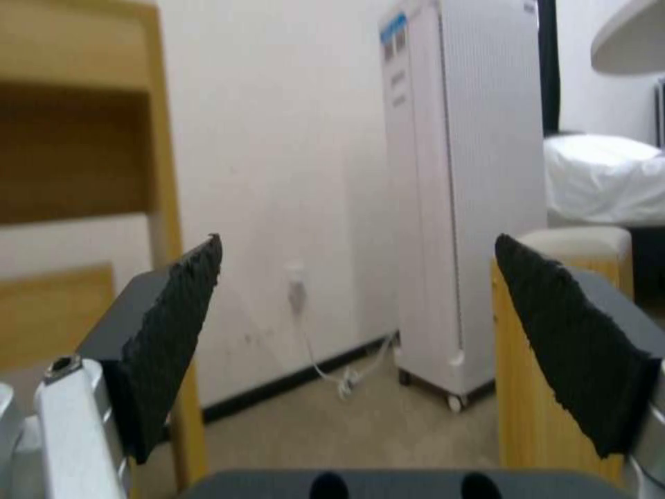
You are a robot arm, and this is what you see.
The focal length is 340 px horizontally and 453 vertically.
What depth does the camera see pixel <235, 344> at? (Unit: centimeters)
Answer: 127.3 centimeters
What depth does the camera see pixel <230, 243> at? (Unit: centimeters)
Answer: 125.7 centimeters
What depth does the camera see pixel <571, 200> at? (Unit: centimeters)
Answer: 182.6 centimeters
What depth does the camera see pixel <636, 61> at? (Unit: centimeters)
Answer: 73.5 centimeters
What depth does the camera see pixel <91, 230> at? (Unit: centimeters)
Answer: 103.1 centimeters
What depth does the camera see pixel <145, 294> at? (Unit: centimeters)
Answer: 8.7 centimeters
